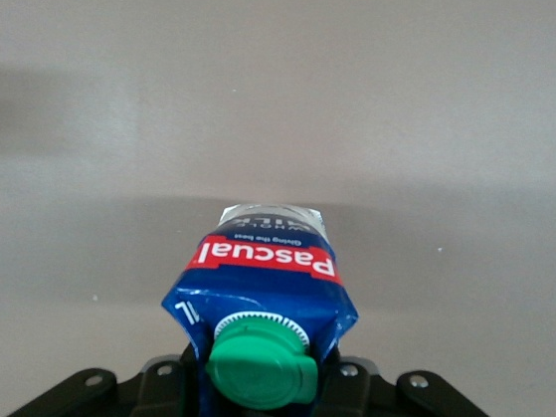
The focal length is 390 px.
What is the depth value of pixel [363, 374]? Roughly is fine.
Answer:
0.12 metres
Work out how far pixel [91, 125] is from the camera's viewpoint. Roughly is fine.
Answer:
0.35 metres
Estimate the camera's range to pixel [350, 91]. Roughly is fine.
Answer:
0.36 metres
Give me the depth of pixel [380, 133]. Roughly is fine.
Answer:
0.37 metres
In the actual world, pixel [226, 376] is how far from pixel [350, 91]? Roughly is fine.
Answer:
0.30 metres
